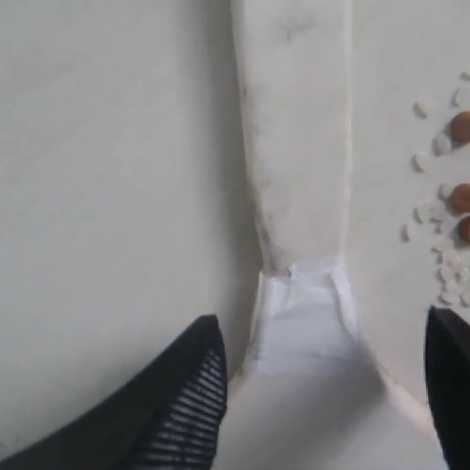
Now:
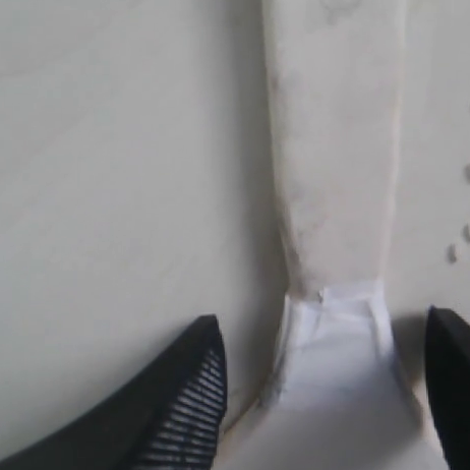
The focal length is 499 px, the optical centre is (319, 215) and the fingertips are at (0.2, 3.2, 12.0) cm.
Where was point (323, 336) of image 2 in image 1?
[293, 306]
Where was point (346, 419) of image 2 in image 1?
[317, 383]
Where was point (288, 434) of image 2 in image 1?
[266, 399]
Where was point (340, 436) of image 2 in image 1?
[313, 399]
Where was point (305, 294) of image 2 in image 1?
[276, 270]
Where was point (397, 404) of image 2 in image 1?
[362, 367]
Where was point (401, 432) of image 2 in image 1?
[367, 394]
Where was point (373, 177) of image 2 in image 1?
[330, 166]
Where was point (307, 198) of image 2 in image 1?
[275, 186]
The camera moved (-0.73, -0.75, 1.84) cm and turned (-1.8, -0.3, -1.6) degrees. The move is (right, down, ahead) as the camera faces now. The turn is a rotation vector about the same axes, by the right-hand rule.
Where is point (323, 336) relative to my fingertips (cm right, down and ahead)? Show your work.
Match in image 1: (293, 306)
Lens distortion: small
Without the rotation = (293, 306) rotated by (1.8, 0.3, 1.6) degrees = (293, 289)
Disparity in y = 289 - 336 = -47 px
Pixels from centre = 289 - 215 = 74 px
Depth = (focal length · move down - pixels from centre · move ahead) / disparity = (499 · (-0.75) - 74 · 1.84) / (-47) = (-374.25 - 136.16) / (-47) = -510.41 / (-47) = 10.9 cm
Right of the camera = (x - centre x) · depth / focal length = (323 - 319) · 10.9 / 499 = 0.1 cm
Down from the camera = (y - centre y) · depth / focal length = (336 - 215) · 10.9 / 499 = 2.6 cm
Offset = (right, down, depth) - fingertips = (0.1, 2.6, 10.9) - (0.2, 3.2, 12.0) = (-0.1, -0.6, -1.1) cm
Between the fingers? yes
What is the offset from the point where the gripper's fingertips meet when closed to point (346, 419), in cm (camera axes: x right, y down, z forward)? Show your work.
Match in image 1: (317, 383)
Lens distortion: small
Without the rotation = (317, 383) rotated by (1.8, 0.3, 1.6) degrees = (315, 366)
Disparity in y = 366 - 419 = -53 px
Pixels from centre = 366 - 215 = 151 px
Depth = (focal length · move down - pixels from centre · move ahead) / disparity = (499 · (-0.75) - 151 · 1.84) / (-53) = (-374.25 - 277.84) / (-53) = -652.09 / (-53) = 12.3 cm
Right of the camera = (x - centre x) · depth / focal length = (346 - 319) · 12.3 / 499 = 0.7 cm
Down from the camera = (y - centre y) · depth / focal length = (419 - 215) · 12.3 / 499 = 5.0 cm
Offset = (right, down, depth) - fingertips = (0.7, 5.0, 12.3) - (0.2, 3.2, 12.0) = (0.5, 1.8, 0.3) cm
Between the fingers? no
